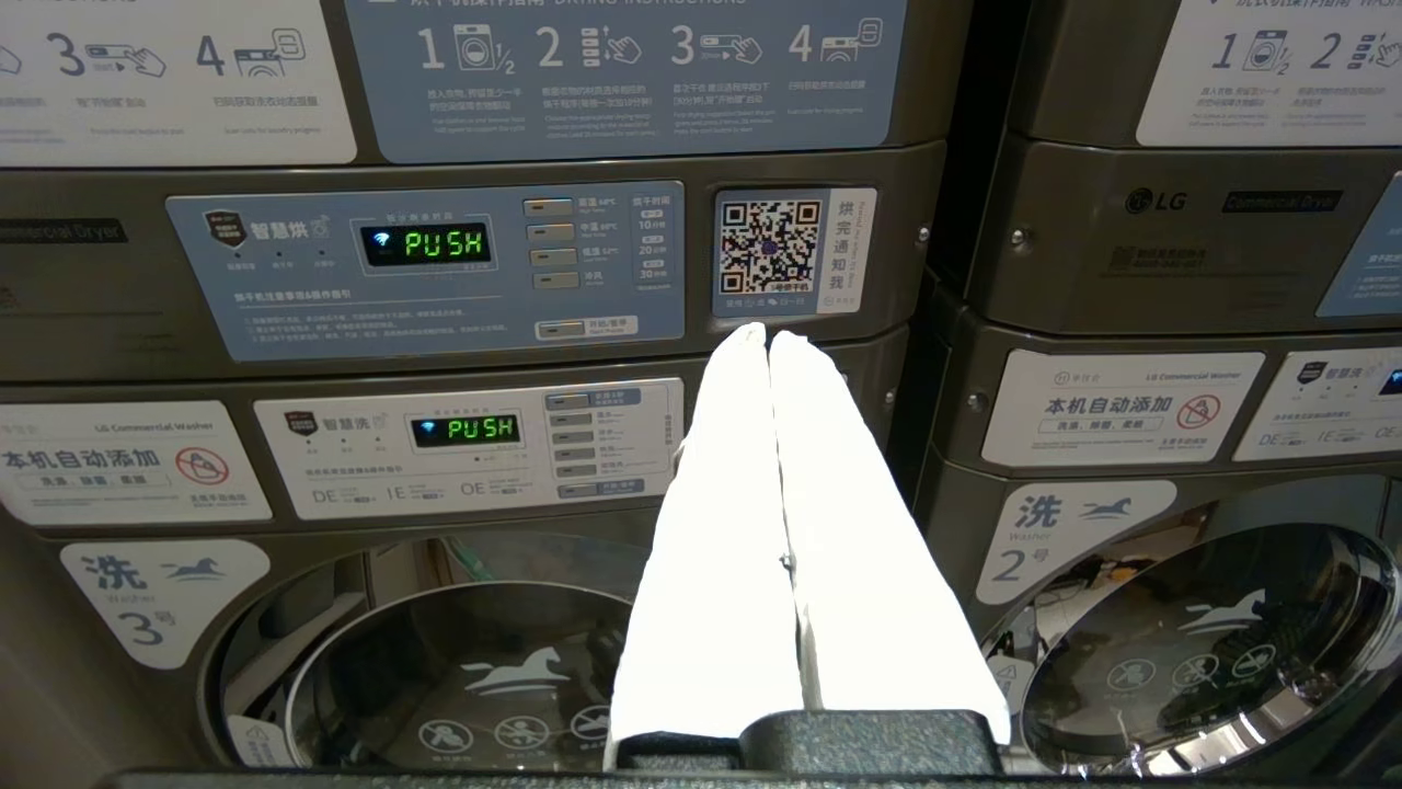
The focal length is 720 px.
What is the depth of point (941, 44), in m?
0.403
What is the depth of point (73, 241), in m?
0.397
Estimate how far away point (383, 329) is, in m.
0.438
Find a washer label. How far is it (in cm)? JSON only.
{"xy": [1092, 409], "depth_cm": 54.7}
